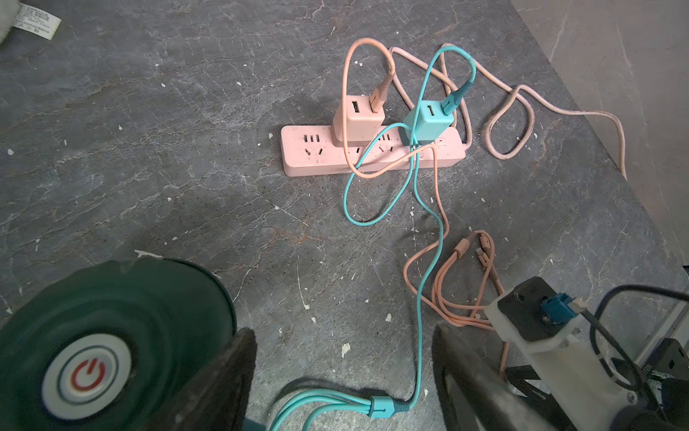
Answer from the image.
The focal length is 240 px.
To get my fingers lined up with the teal charger @ column 429, row 120, which way and how far do I move sideways?
Answer:
Right by 8.7 centimeters.
right of the claw: the dark green meat grinder @ column 112, row 336? Reply YES or NO.
Answer:
NO.
Could you tell me how far to the left or right the pink charger @ column 357, row 120 is from the fingers?
Answer:
Right by 1.3 centimeters.
For this image, determine the depth of the dark green meat grinder @ column 112, row 336.
Answer:
About 9.5 centimeters.
How far should the fingers shift up or down, in the wrist frame, to be in line with the teal charger @ column 429, row 120?
Answer:
Up by 5.0 centimeters.
